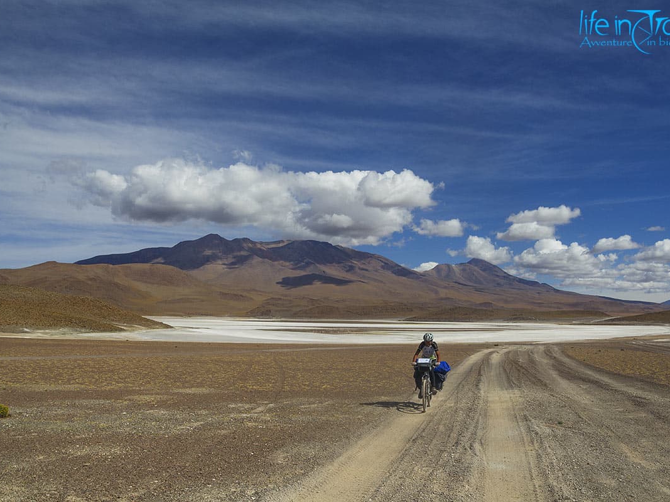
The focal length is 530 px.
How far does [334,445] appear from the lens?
1068 centimetres

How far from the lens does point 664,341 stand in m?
61.1

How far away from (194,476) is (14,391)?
13.4 meters

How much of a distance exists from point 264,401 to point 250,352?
2629 centimetres

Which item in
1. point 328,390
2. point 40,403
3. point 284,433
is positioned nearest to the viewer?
point 284,433

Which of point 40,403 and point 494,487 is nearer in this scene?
point 494,487

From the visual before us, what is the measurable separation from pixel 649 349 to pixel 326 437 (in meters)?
44.8

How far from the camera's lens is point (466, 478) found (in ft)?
27.5

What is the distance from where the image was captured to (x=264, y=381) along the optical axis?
22.3m

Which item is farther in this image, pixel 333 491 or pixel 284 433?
pixel 284 433

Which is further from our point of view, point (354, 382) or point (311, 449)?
point (354, 382)

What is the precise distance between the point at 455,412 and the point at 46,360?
2595 cm

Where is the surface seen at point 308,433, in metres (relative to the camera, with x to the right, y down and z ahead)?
(-0.59, 4.14, 11.91)

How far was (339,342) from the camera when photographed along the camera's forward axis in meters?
61.3

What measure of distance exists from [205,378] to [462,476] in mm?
17150

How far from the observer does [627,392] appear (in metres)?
18.7

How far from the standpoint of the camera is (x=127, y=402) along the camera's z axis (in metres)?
16.5

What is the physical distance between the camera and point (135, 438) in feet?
37.3

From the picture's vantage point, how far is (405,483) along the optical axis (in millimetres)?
8152

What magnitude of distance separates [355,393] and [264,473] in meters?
10.3

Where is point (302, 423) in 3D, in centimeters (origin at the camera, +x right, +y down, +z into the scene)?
(-81, 432, 1318)

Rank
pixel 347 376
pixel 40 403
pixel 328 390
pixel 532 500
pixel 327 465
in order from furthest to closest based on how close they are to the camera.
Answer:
pixel 347 376 > pixel 328 390 > pixel 40 403 > pixel 327 465 > pixel 532 500

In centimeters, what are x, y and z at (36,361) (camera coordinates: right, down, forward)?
(-1672, 623, 2990)
